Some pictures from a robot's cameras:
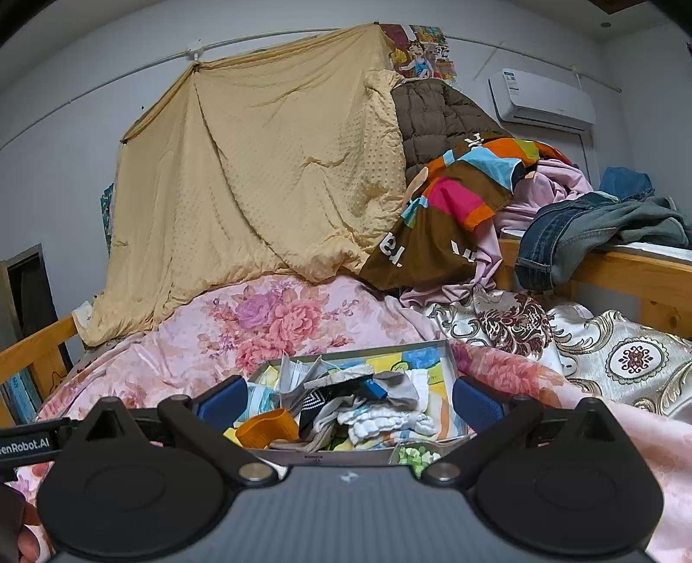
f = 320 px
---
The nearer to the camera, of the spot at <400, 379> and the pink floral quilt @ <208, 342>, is the spot at <400, 379>.
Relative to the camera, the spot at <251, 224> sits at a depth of 39.8 inches.
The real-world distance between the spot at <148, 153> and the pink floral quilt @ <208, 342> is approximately 37.7 inches.
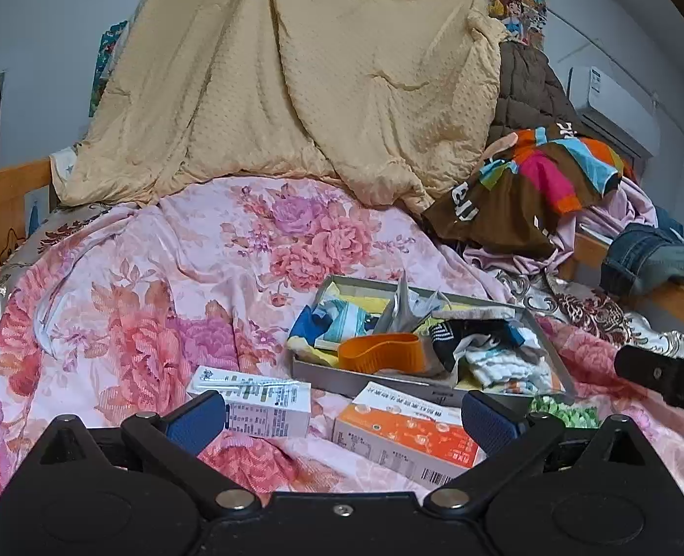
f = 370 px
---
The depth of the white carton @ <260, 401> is 11.8 inches.
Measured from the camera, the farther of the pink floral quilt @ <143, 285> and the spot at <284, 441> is the pink floral quilt @ <143, 285>.
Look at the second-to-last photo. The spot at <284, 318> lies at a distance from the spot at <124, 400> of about 17.9 inches.
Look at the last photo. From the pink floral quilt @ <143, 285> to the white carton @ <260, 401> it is 8.2 inches.
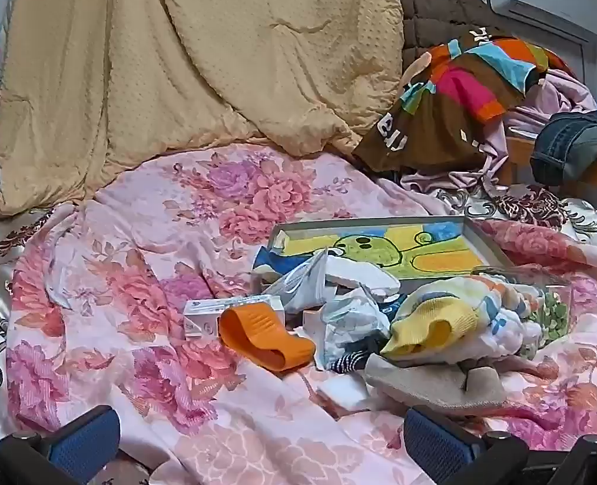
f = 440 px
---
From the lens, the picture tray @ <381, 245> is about 29.5 inches away.
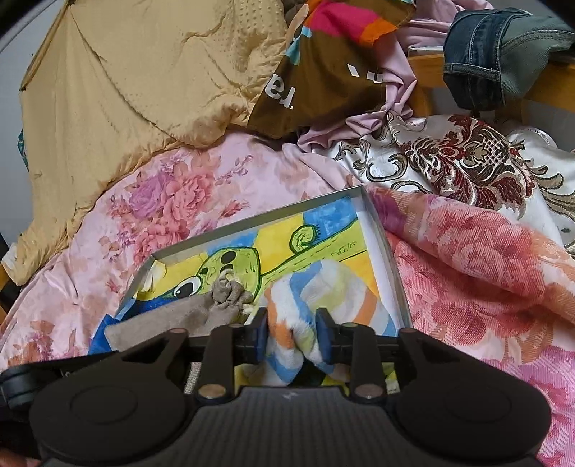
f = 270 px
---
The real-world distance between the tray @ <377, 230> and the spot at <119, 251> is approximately 21.3 inches.
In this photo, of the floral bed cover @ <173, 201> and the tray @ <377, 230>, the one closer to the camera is the tray.
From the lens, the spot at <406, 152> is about 11.0 inches away.
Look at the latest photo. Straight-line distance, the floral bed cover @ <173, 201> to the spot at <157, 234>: 3.2 inches.
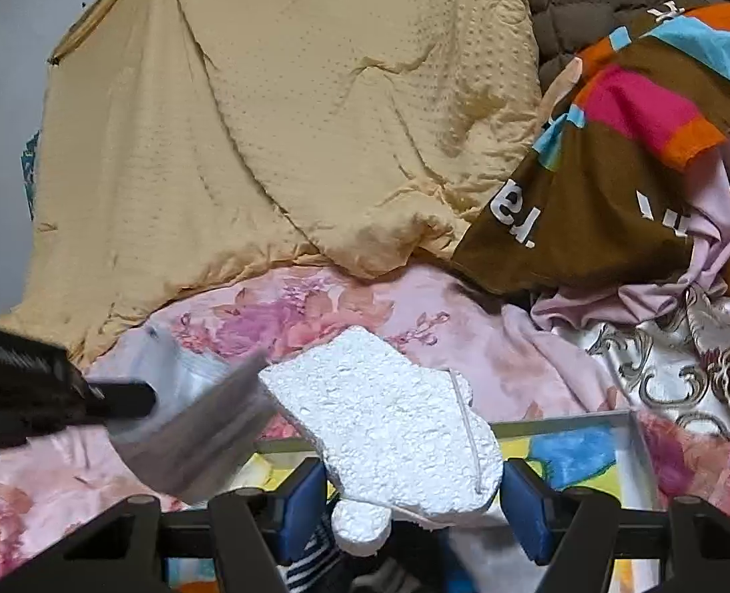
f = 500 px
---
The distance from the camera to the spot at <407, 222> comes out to 26.4 inches.
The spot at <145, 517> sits 3.1 inches from the camera.
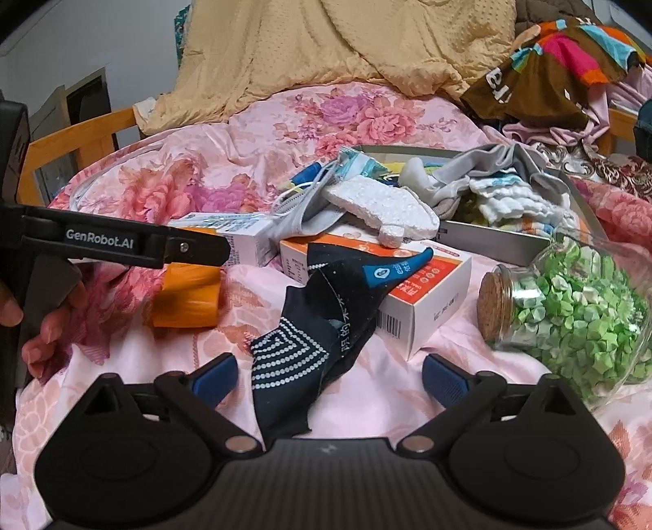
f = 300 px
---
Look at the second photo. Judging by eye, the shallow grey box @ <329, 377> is 15.1 inches from the camera.
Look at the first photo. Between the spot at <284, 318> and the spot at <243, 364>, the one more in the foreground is the spot at <243, 364>.
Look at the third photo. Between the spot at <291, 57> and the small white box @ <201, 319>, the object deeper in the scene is the spot at <291, 57>.
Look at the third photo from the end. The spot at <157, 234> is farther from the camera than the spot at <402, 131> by 8.2 inches.
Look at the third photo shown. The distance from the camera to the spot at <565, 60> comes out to 76.5 inches.
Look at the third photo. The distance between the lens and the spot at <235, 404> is 13.8 inches.
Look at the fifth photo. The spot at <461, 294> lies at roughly 25.3 inches from the camera.
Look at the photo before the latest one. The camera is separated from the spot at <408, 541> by 7.6 inches.
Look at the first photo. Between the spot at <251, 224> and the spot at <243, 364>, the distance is 20.1 inches.
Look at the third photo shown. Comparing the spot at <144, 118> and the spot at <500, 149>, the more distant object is the spot at <144, 118>.
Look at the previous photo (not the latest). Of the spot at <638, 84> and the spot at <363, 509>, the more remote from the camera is the spot at <638, 84>.
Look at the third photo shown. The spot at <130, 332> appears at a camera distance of 16.6 inches.
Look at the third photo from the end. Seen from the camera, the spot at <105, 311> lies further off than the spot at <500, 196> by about 8.3 inches.
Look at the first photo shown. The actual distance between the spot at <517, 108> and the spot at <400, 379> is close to 63.6 inches.
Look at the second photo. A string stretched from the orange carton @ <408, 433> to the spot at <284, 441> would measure 4.2 inches.
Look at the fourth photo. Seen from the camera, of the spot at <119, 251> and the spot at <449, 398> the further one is the spot at <119, 251>.
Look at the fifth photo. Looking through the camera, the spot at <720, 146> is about 15.7 inches away.
